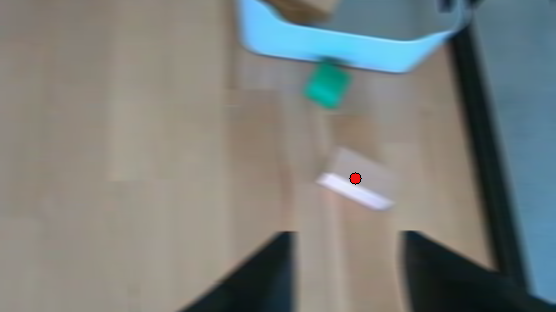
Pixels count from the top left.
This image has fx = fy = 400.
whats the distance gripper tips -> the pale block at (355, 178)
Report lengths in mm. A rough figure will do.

226mm

